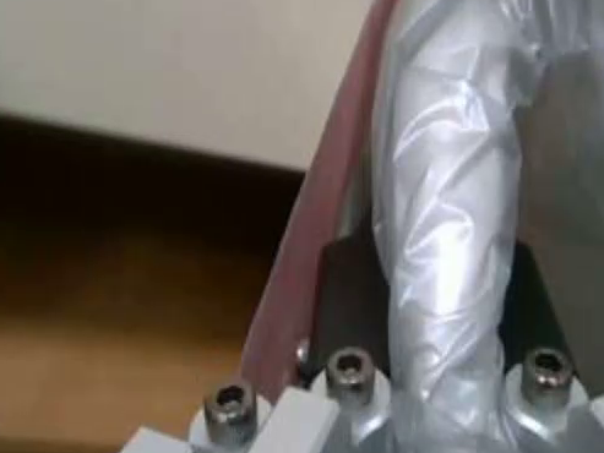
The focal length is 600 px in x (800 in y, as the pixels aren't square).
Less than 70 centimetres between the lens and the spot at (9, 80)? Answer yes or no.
yes
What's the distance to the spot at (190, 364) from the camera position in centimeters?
approx. 52.4 centimetres
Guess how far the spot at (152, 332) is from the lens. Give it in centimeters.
approx. 53.6 centimetres
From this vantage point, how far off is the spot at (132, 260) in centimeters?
approx. 58.4 centimetres
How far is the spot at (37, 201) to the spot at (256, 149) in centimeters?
approx. 35.3 centimetres
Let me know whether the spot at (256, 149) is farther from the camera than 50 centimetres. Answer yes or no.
no
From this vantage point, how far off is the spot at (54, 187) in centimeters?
approx. 61.8 centimetres
